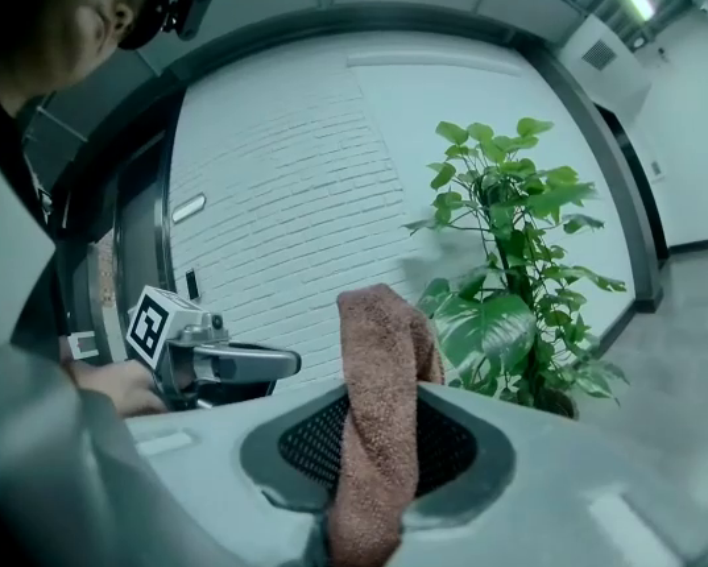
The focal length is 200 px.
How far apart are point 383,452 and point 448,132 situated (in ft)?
2.602

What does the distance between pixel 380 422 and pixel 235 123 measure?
1604mm

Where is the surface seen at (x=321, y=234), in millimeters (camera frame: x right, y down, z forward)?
(-159, -234, 936)

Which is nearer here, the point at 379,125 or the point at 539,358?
the point at 539,358

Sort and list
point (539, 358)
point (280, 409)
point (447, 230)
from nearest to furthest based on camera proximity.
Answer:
point (280, 409) → point (539, 358) → point (447, 230)

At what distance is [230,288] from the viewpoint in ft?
3.087

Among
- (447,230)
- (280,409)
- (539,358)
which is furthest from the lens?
(447,230)

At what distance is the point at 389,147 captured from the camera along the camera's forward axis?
94.4 cm

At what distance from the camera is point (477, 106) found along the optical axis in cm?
93.3

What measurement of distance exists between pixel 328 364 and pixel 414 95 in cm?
167.1

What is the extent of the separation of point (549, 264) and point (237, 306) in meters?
1.349

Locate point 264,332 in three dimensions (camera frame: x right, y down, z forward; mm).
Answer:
(-433, 235, 925)

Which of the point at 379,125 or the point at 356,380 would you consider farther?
the point at 379,125

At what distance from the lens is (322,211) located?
0.941m

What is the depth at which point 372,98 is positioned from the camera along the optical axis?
38.02 inches

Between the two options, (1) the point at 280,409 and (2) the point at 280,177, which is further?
(2) the point at 280,177

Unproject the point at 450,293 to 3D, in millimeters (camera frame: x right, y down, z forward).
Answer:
(320, 34, 616)

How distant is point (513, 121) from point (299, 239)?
5.533 ft

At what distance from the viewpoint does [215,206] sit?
0.964 m

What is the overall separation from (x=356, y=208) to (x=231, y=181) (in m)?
0.725

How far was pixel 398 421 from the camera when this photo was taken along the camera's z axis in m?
0.074

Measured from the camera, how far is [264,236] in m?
0.946

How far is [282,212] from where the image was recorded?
948 millimetres
